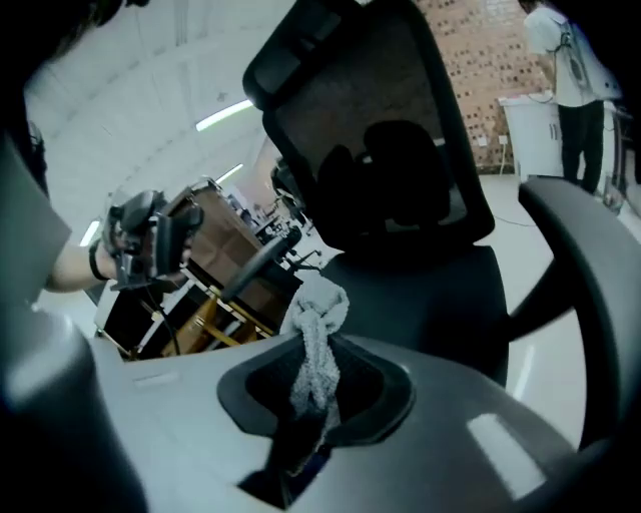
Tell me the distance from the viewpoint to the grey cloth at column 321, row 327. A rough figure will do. 10 cm
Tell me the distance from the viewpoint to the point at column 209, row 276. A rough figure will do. 57 cm
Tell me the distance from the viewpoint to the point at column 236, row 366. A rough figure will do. 5 cm
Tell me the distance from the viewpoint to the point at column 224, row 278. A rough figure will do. 61 cm
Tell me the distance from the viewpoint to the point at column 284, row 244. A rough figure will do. 45 cm
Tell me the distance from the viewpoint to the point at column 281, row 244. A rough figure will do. 44 cm
